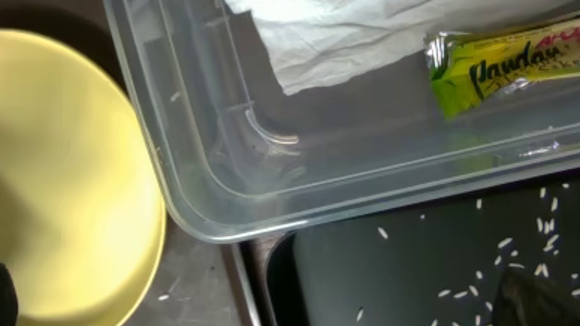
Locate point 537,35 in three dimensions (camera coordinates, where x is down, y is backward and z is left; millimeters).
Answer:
(-56, -216, -107)

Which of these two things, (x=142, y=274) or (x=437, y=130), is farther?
(x=142, y=274)

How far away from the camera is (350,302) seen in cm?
27.2

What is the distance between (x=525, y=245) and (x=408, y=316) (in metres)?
0.069

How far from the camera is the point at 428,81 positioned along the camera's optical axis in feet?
0.794

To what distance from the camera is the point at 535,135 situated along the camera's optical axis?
23.6cm

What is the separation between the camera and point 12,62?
0.857ft

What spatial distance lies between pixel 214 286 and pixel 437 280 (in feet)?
0.393

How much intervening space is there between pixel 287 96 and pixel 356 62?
1.54 inches

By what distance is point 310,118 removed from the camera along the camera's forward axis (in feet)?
0.826

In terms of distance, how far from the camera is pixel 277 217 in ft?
0.534

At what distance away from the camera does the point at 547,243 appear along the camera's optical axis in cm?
25.7

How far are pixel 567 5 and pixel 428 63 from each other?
67 millimetres

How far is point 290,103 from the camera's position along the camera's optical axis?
0.251 metres

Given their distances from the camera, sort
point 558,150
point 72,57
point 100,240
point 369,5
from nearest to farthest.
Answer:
point 558,150, point 369,5, point 72,57, point 100,240

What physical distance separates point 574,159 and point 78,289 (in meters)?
0.258

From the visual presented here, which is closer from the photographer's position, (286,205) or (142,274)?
(286,205)

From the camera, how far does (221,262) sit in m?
0.272

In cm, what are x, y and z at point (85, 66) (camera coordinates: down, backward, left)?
(-5.3, -25.5, 11.2)

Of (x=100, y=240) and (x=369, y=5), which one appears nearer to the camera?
(x=369, y=5)

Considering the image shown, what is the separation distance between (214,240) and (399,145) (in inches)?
4.81

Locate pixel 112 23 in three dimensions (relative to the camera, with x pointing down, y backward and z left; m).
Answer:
(-0.047, -0.156, 0.060)

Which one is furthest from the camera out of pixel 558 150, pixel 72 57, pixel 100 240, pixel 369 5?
pixel 100 240
